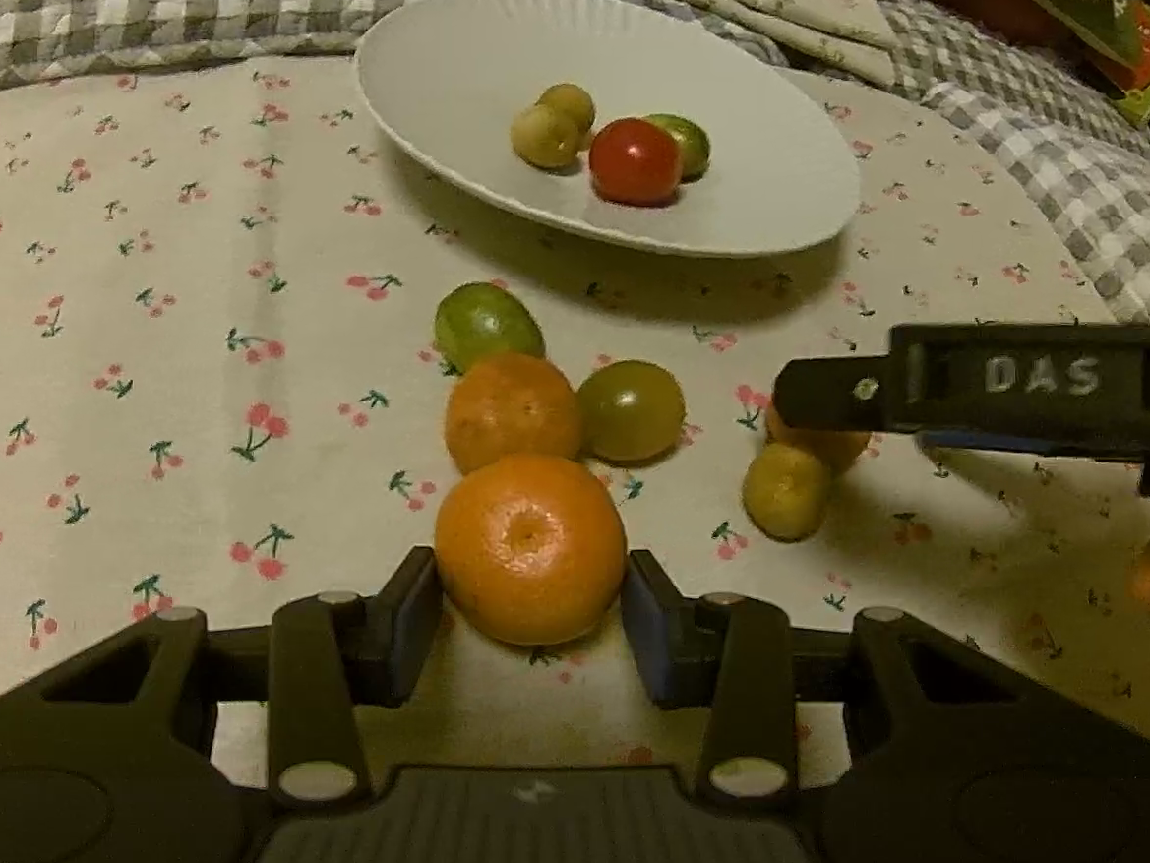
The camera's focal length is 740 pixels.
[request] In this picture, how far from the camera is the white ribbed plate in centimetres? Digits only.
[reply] 29.7
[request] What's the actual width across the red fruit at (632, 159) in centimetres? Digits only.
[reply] 3.6
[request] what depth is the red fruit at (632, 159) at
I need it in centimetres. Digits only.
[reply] 26.8
